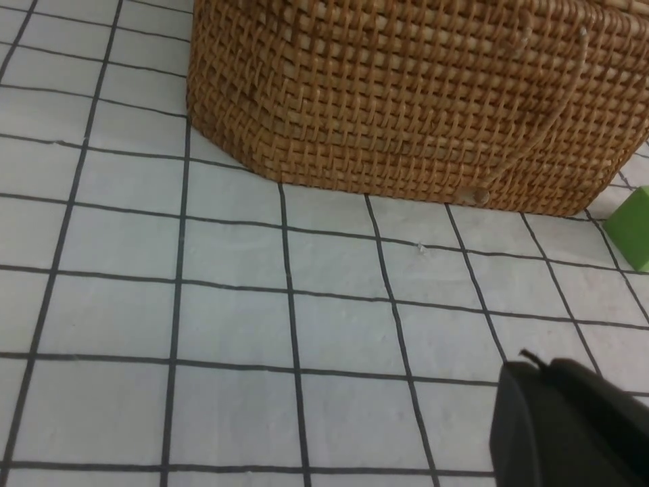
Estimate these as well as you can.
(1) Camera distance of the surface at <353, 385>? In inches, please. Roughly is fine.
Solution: 10 in
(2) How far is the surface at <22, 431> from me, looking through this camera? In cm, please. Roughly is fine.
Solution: 20 cm
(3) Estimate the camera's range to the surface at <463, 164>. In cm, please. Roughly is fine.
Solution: 31 cm
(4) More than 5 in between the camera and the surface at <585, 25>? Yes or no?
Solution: yes
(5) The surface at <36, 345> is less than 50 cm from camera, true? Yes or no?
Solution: yes
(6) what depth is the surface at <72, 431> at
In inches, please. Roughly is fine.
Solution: 8 in
